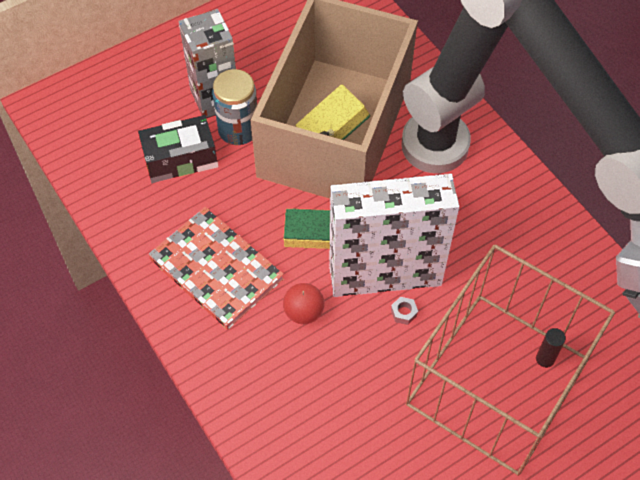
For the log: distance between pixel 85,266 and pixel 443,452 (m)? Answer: About 1.25 meters, straight-line.
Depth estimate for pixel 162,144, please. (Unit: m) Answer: The camera is 1.78 meters from pixel 162,144.
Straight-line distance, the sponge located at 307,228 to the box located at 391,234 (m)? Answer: About 0.23 meters.
